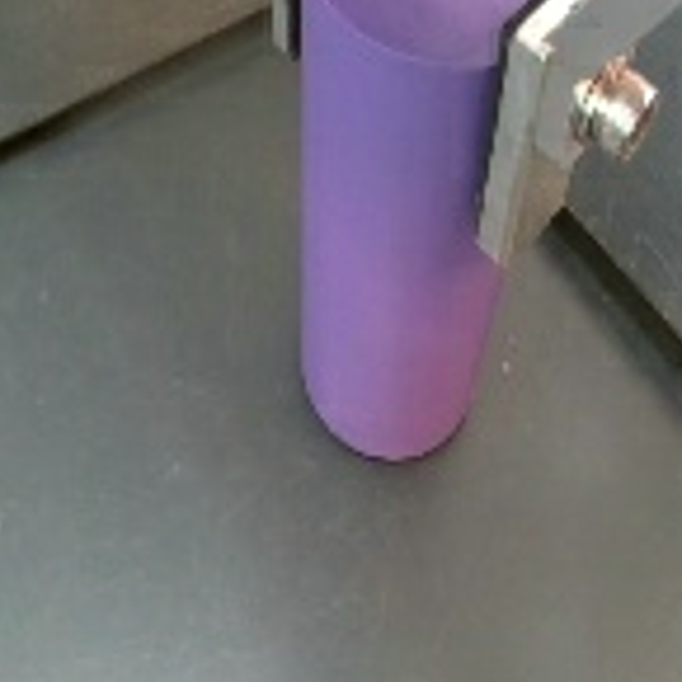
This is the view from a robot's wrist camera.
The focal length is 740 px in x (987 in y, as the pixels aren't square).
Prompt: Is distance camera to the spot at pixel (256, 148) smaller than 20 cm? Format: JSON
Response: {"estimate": false}

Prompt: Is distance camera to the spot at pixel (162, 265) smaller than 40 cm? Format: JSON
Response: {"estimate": true}

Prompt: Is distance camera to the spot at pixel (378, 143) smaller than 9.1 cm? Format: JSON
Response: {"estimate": false}

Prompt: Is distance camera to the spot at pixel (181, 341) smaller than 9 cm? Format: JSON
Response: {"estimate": false}

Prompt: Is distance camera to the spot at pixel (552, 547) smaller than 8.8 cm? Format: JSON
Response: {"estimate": false}

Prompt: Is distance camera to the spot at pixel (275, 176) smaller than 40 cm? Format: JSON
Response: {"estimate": true}

